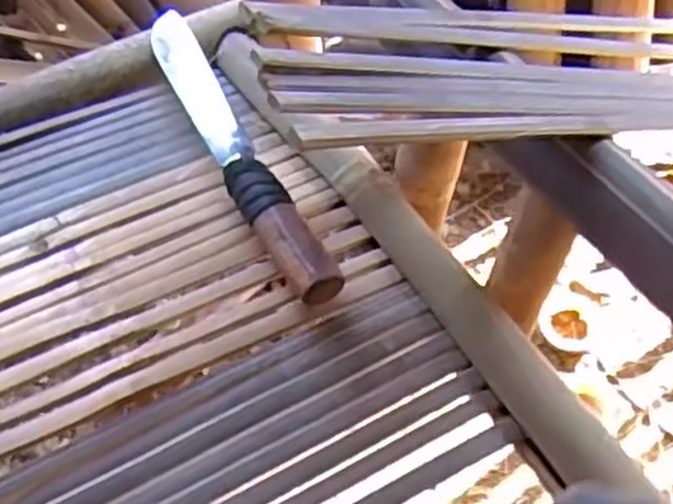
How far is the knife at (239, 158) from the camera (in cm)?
67.4
